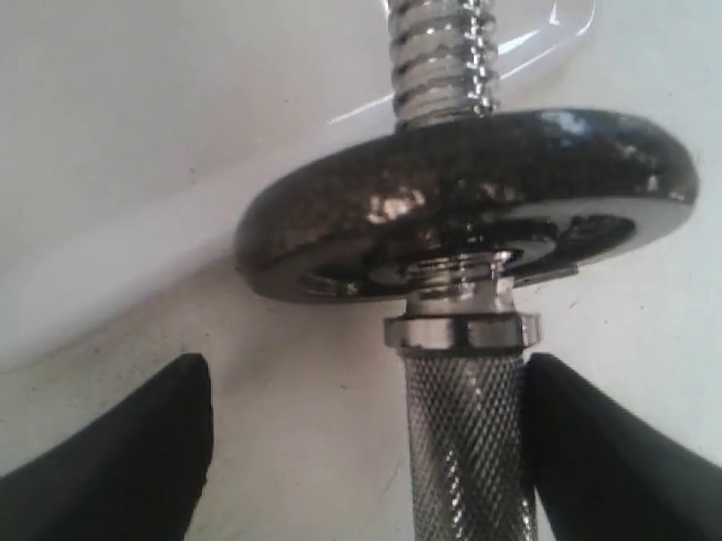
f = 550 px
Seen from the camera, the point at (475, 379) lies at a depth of 0.101 meters.
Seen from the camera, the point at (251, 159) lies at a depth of 0.154 meters.
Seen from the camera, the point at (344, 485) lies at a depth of 0.158 meters.
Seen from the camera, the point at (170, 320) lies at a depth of 0.141 meters.
